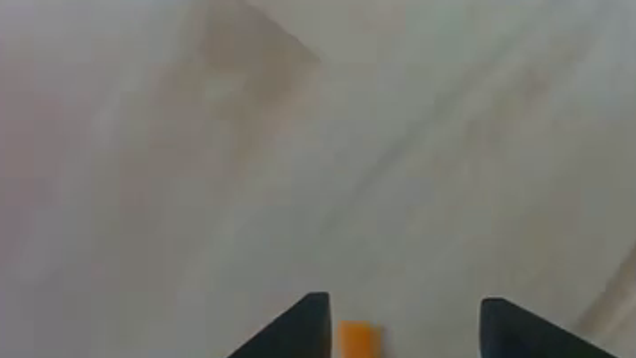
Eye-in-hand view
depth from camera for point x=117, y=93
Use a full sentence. Relative to the camera, point x=117, y=93 sits at a depth of 5.6in.
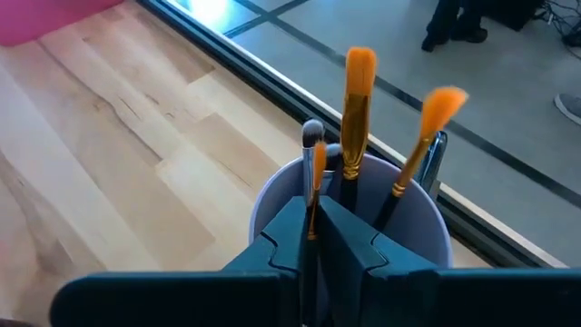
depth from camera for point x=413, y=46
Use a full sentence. Relative to the camera, point x=413, y=46 sits at a depth of 70.7in.
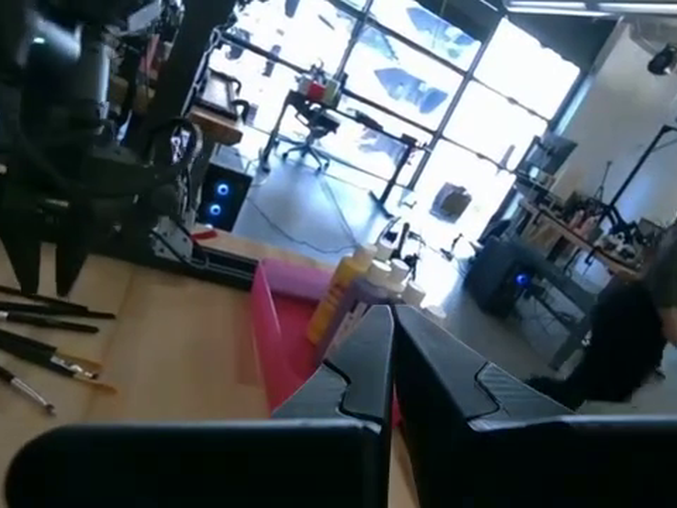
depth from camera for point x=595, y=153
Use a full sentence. Relative to the camera, point x=595, y=153 sits at a depth of 165.8in.
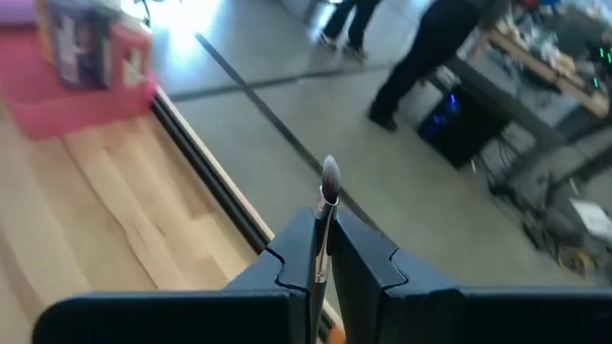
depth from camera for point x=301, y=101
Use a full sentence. Relative to the camera, point x=301, y=101 sits at a depth of 88.7in.
